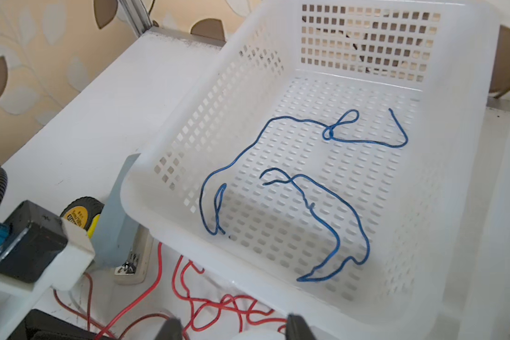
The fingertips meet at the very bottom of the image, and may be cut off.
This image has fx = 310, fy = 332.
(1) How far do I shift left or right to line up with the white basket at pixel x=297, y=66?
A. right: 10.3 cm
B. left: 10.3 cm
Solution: A
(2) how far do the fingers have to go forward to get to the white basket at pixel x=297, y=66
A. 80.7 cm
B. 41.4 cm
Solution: B
